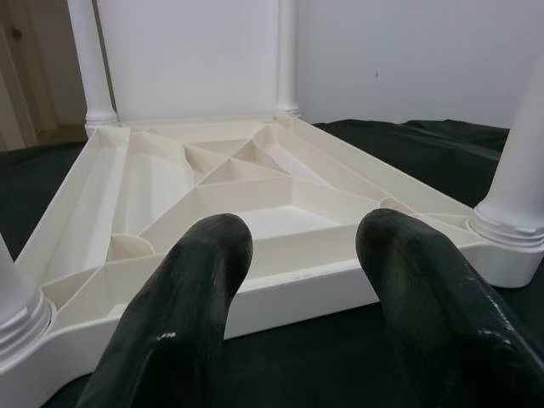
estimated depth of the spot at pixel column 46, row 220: 24.0 cm
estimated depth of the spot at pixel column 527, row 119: 21.9 cm
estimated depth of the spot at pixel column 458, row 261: 6.8 cm
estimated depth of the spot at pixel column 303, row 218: 32.6 cm
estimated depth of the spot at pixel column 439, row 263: 6.8 cm
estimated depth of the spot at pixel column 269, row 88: 64.9 cm
